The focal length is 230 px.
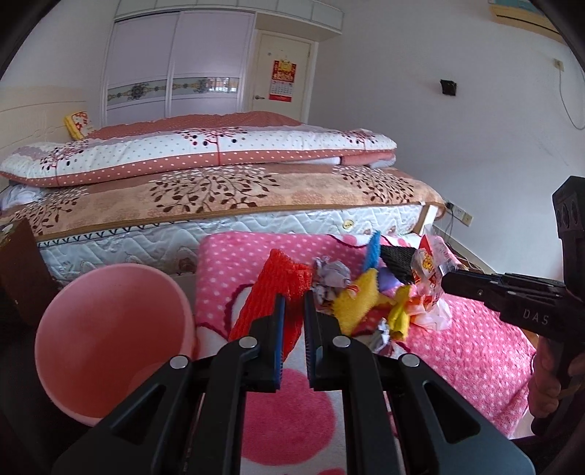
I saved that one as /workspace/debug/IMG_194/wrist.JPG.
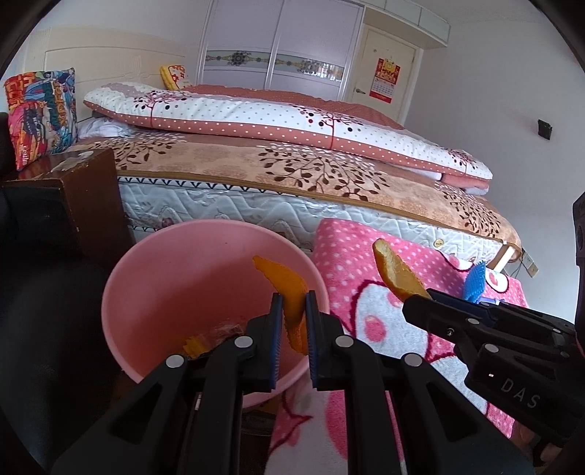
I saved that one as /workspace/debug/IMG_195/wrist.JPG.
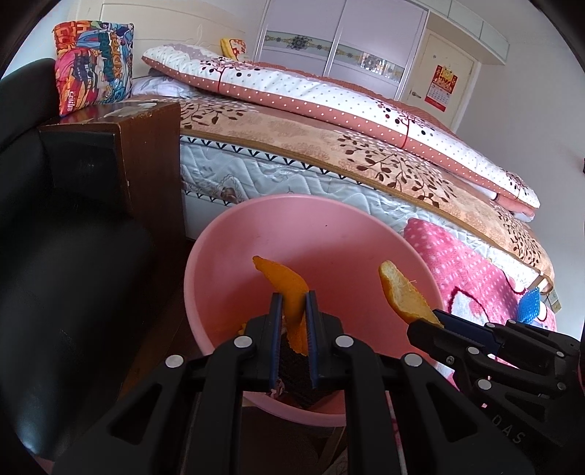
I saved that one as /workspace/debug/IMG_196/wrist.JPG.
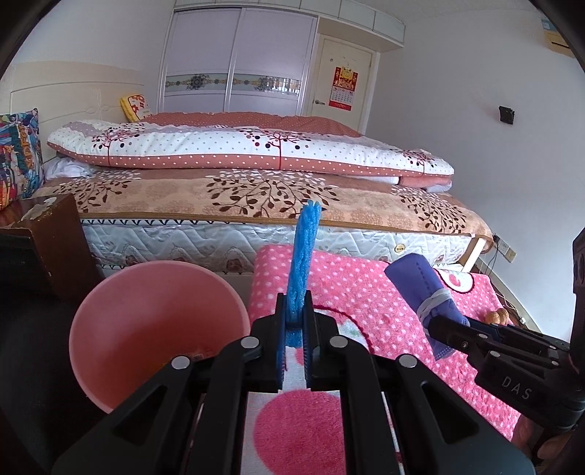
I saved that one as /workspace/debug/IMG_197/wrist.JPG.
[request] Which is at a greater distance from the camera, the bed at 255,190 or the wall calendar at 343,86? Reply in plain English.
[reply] The wall calendar is farther.
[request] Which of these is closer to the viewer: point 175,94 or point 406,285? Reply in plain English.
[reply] It's point 406,285.
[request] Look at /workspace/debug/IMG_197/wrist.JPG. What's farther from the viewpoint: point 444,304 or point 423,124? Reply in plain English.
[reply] Probably point 423,124.
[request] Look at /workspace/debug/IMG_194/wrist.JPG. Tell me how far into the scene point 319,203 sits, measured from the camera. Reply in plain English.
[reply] 25.1 inches, roughly.
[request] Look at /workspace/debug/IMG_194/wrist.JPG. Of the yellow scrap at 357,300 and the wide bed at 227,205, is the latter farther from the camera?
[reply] yes
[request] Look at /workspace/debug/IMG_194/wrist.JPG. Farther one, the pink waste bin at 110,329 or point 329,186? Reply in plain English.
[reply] That's point 329,186.
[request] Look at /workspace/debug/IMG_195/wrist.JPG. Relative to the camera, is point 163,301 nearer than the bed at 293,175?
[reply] yes
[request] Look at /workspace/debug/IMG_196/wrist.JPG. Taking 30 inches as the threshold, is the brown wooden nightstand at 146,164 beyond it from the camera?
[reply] no
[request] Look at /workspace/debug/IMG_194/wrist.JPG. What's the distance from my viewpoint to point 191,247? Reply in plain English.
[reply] The depth is 21.6 inches.
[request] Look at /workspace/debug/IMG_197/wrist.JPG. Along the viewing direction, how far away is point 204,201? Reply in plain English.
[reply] Approximately 20.3 inches.
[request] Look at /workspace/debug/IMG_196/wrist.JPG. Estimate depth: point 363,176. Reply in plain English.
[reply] The camera is 17.9 inches from point 363,176.
